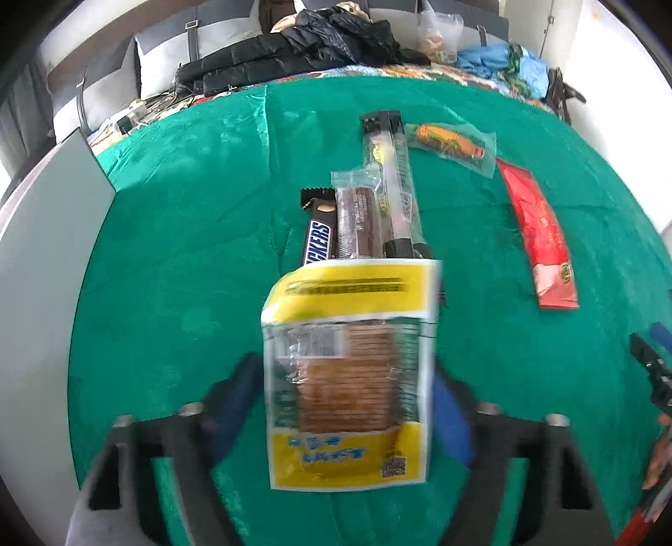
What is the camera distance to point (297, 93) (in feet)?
0.923

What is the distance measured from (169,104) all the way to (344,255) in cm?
84.8

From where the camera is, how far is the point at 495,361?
118mm

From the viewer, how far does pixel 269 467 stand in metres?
0.095

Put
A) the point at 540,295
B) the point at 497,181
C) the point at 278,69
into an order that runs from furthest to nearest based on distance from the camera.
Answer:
1. the point at 278,69
2. the point at 497,181
3. the point at 540,295

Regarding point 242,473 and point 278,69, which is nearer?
point 242,473

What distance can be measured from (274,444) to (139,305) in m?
0.127

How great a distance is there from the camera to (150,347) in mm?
121

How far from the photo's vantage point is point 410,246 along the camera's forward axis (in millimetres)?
134

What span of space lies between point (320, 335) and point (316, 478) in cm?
5.9

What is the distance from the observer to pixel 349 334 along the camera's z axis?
90mm

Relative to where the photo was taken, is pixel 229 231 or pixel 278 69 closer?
pixel 229 231

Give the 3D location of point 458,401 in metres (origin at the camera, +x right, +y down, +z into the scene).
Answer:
(0.039, 0.038, 0.074)

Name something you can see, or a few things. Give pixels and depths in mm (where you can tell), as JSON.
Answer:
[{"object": "red sachet", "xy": [542, 234], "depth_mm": 135}, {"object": "green cloth", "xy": [176, 261], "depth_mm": 149}, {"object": "grey panel", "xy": [38, 269]}, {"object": "yellow cracker packet", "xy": [348, 378], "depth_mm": 88}]

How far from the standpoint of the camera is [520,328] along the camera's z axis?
12.6 centimetres

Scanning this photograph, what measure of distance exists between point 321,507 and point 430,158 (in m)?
0.258

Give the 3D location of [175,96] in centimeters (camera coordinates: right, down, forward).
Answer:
(-53.0, -62.0, 53.2)

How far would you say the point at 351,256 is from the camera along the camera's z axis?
12.5 cm
